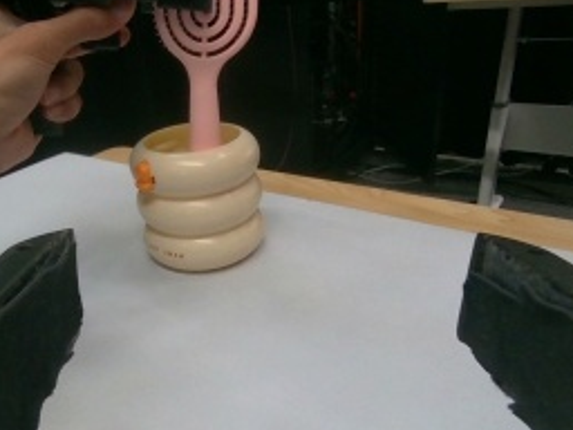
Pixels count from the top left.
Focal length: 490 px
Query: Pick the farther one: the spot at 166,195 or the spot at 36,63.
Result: That would be the spot at 166,195.
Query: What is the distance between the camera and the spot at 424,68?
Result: Roughly 67 in.
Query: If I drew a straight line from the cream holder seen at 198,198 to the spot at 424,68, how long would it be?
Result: roughly 60 in
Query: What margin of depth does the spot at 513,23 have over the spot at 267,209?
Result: My estimate is 39 in.
